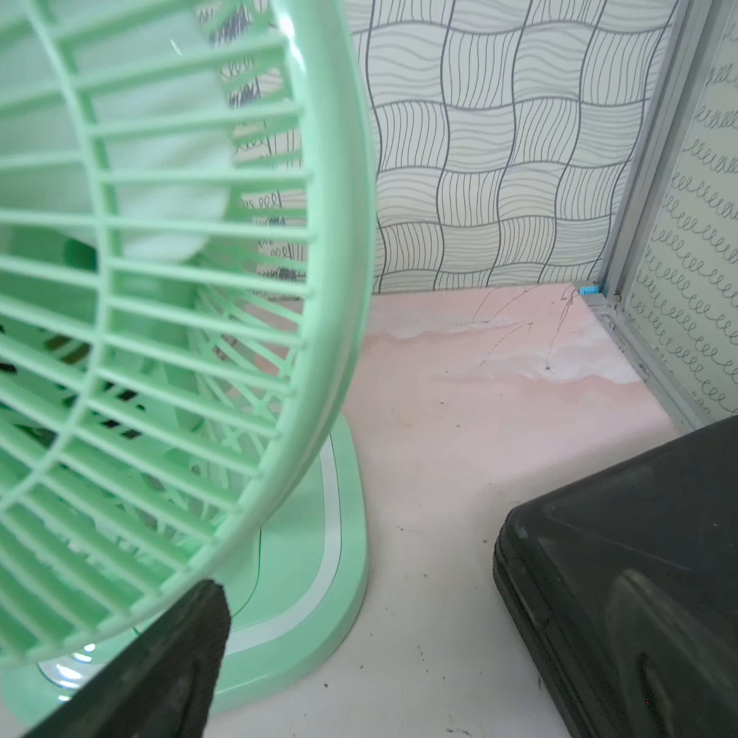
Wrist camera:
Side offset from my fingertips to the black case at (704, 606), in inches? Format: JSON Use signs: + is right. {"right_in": 4.9}
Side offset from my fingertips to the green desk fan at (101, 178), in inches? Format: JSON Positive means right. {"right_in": -2.2}
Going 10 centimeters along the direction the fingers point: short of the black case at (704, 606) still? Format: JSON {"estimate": false}
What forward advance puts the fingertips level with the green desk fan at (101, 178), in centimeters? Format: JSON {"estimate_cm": 1.7}
